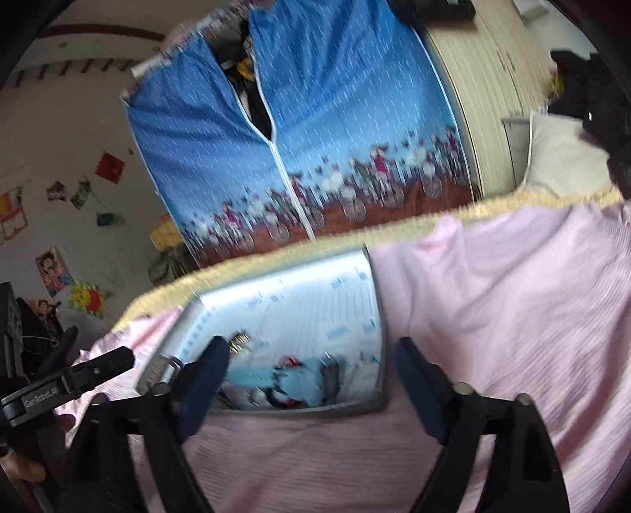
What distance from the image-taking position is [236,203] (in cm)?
107.4

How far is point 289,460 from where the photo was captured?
15.2 cm

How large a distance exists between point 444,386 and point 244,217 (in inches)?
45.02

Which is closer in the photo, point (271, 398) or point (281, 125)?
point (271, 398)

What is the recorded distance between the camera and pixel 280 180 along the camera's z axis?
97.5cm

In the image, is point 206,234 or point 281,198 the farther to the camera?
point 206,234

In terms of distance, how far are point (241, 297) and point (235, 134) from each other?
0.839 meters

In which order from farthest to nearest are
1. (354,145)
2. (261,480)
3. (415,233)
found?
(354,145) → (415,233) → (261,480)

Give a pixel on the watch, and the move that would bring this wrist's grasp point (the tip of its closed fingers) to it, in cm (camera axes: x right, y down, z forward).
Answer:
(292, 381), offset (-1.6, 4.8, 5.0)

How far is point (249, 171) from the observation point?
3.216 ft

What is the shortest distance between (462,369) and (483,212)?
1.384 feet

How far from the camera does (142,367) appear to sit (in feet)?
1.076

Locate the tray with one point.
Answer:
(376, 317)

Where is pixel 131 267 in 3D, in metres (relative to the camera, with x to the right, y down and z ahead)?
(-1.751, -0.076, 1.887)

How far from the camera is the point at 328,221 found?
1.031 m

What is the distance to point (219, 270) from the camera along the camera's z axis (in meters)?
0.611

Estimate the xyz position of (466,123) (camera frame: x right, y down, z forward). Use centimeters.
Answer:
(66.1, -64.9, 72.6)

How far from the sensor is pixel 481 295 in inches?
7.57

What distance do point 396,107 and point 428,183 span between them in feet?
1.116
